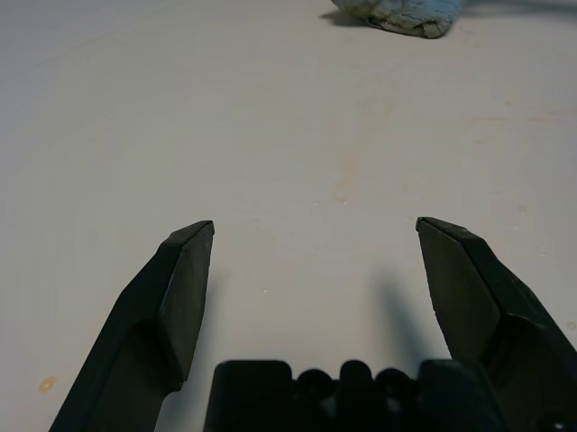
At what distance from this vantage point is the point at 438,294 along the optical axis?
10.8 centimetres

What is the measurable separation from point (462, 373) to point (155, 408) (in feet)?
0.218

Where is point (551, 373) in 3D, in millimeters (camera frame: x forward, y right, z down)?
(69, 51, 30)

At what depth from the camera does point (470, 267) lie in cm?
9.1

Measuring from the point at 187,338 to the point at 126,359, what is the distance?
0.024 meters

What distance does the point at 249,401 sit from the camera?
6.0 centimetres

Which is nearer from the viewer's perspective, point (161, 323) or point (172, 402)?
point (161, 323)

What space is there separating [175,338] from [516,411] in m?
0.076

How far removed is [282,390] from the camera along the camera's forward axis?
6.2 cm

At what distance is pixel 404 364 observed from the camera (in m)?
0.140

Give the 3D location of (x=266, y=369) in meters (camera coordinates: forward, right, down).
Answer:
(0.067, -0.004, 0.029)

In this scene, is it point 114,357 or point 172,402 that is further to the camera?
point 172,402

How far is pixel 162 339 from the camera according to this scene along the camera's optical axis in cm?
7.7

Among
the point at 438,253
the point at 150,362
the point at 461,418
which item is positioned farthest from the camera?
the point at 438,253

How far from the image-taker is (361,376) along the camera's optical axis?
0.065 m

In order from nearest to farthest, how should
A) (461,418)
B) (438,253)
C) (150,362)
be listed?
(461,418) < (150,362) < (438,253)

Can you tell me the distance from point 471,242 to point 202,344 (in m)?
0.113

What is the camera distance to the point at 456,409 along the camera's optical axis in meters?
0.057

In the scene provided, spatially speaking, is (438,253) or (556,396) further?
(438,253)

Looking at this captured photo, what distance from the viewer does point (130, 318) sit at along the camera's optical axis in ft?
0.240

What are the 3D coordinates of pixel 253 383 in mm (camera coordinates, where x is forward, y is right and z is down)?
(63, -6, 30)

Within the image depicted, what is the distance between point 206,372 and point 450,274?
0.100 meters
